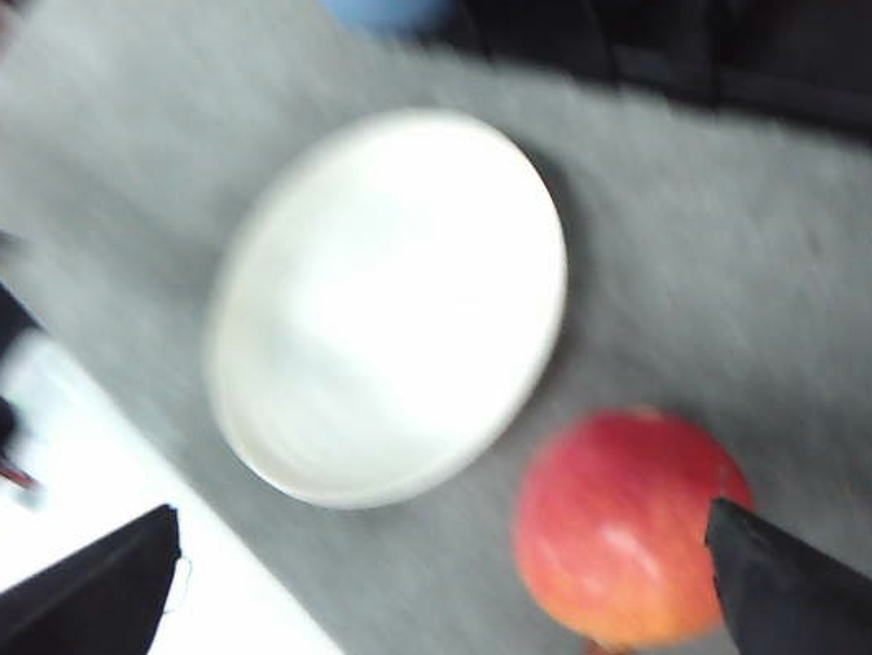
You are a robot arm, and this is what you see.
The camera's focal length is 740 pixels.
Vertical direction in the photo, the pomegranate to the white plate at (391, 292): up.
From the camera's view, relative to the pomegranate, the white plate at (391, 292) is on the left.
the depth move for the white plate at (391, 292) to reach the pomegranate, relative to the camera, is closer
